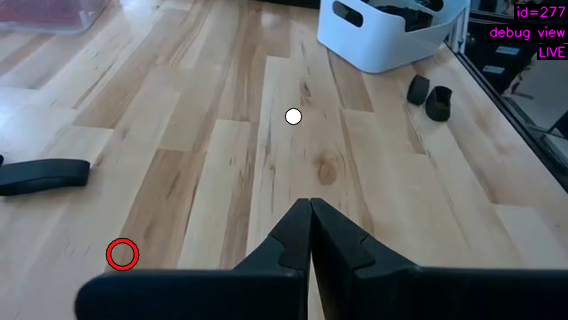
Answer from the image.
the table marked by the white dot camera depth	31.1 cm.
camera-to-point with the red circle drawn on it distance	18.8 cm.
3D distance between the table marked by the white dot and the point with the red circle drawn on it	20.2 cm.
